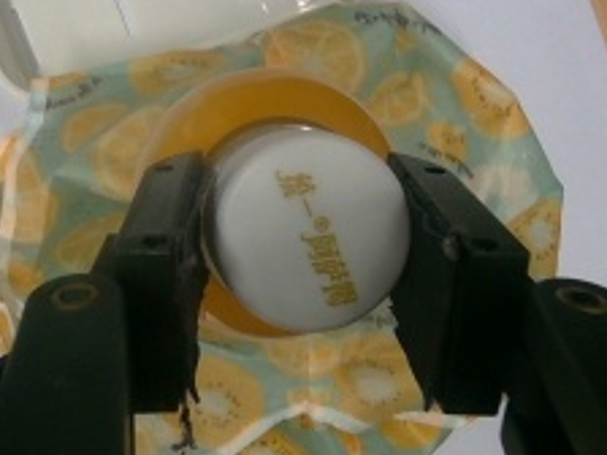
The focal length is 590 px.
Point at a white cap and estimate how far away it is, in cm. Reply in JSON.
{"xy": [310, 226], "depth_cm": 9.1}
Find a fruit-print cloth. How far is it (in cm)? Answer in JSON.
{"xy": [310, 413], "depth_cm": 27.4}
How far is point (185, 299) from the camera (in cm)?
8.1
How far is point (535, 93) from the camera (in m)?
0.373
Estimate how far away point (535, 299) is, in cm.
7.1
